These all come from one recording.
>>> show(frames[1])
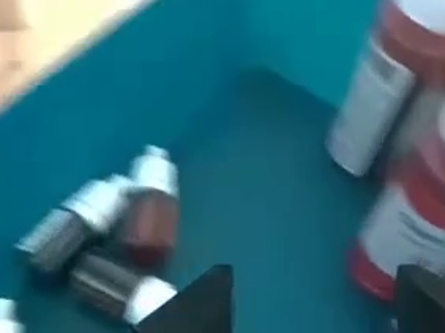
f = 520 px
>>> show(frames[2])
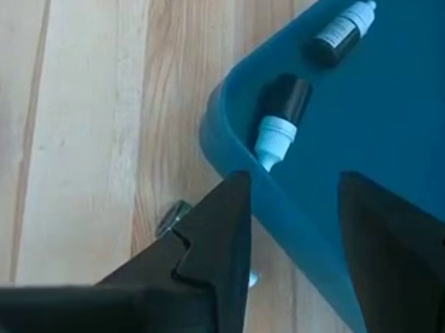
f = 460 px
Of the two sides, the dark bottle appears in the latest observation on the right.
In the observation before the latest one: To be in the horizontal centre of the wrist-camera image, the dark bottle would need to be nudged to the right.
